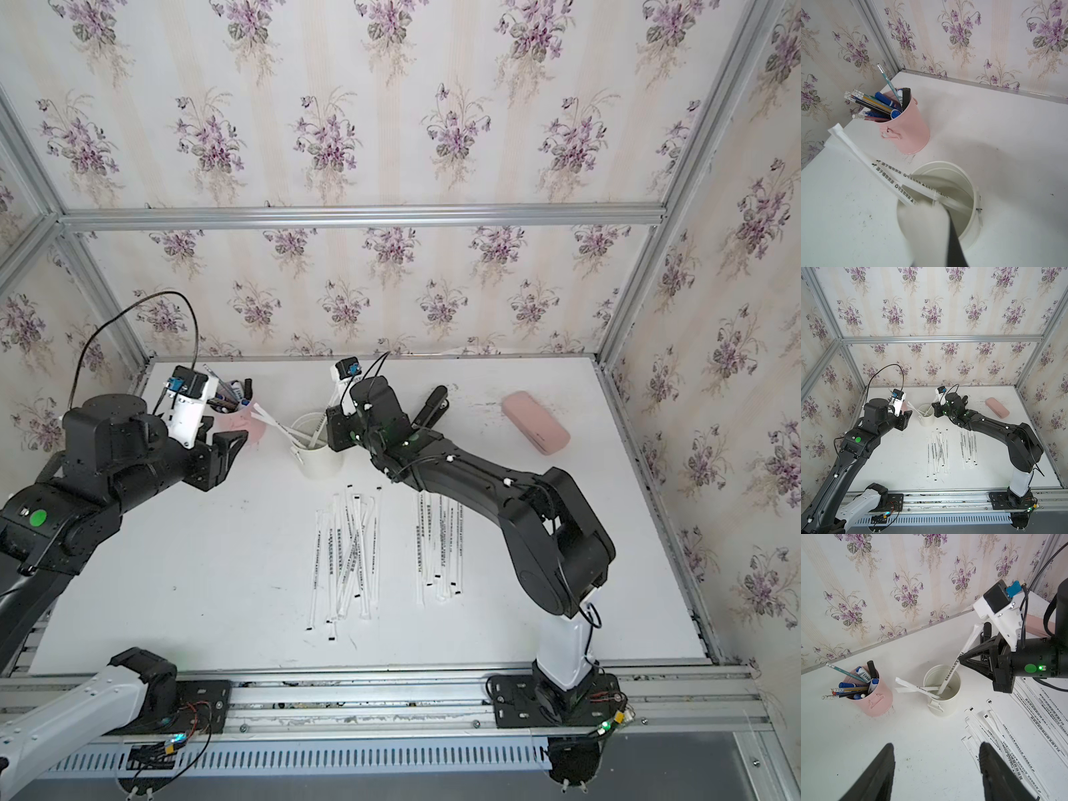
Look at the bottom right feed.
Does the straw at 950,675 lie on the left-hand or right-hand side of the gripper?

right

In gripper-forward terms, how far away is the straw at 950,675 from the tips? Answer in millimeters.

253

